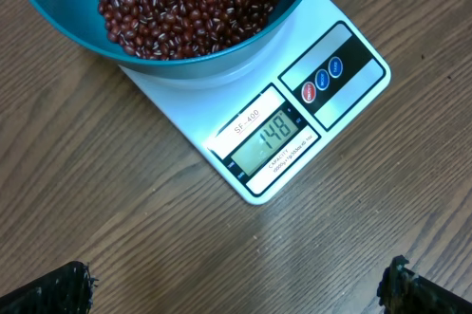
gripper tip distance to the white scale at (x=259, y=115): 15 cm
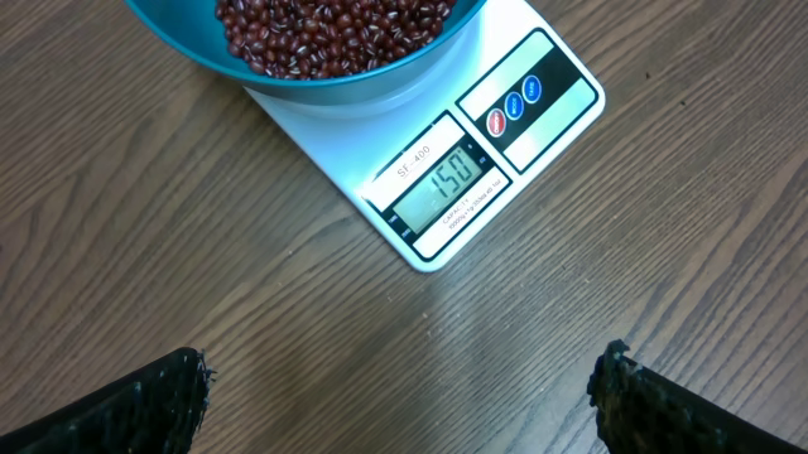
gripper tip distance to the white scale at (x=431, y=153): 15 cm
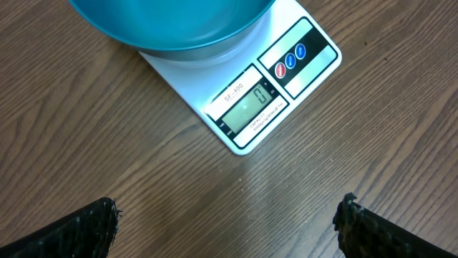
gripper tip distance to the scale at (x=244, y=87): 15 cm
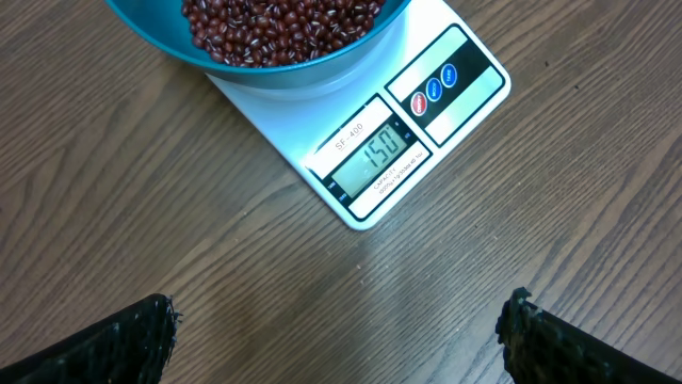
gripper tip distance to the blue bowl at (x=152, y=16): 18 cm
